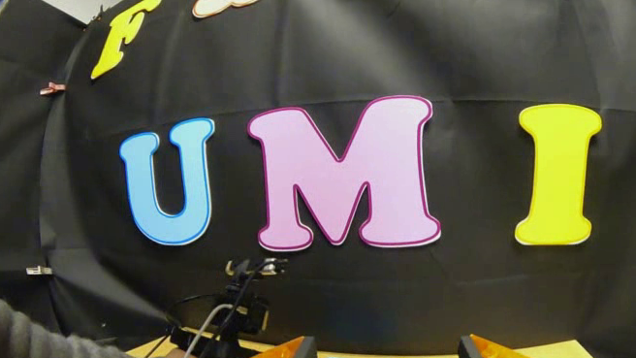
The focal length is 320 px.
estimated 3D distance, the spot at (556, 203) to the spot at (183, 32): 97.6 cm
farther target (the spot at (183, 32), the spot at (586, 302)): the spot at (183, 32)
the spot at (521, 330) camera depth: 48.1 cm
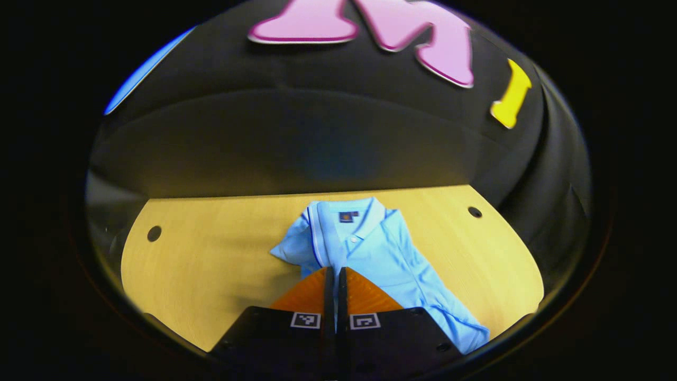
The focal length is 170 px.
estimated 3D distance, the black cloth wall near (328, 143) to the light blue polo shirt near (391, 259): 23.7 cm
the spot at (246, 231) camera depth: 27.4 cm
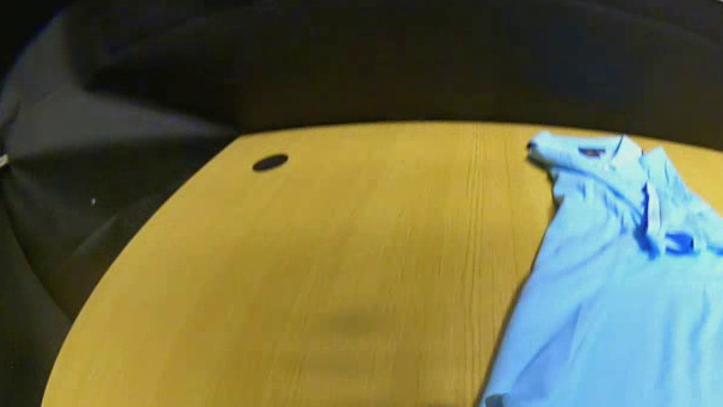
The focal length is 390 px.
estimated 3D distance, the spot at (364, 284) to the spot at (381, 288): 1.4 cm
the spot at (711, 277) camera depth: 19.9 cm
